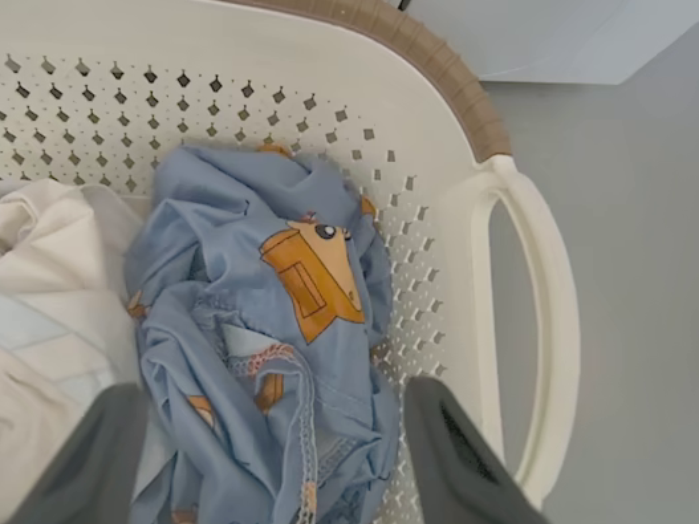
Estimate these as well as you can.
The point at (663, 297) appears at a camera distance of 14.8 inches.
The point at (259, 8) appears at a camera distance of 8.4 inches.
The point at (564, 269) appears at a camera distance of 7.5 inches.
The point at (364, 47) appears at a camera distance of 8.7 inches.
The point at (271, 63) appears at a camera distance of 9.2 inches.
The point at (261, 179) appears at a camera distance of 10.2 inches.
